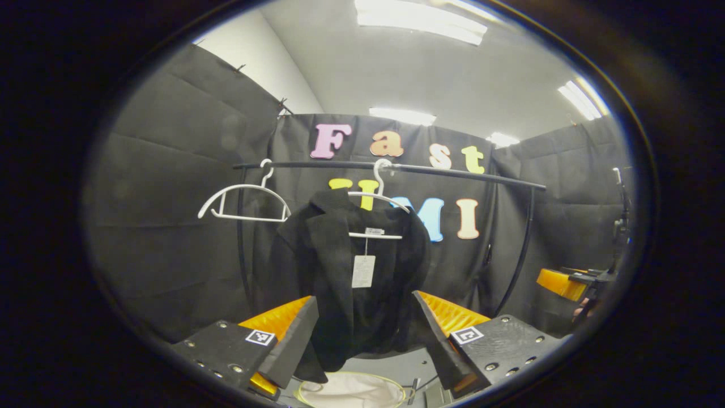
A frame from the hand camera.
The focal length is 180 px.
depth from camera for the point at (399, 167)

About 413 mm

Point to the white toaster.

I'd need a view that shows the white toaster, and this one doesn't.

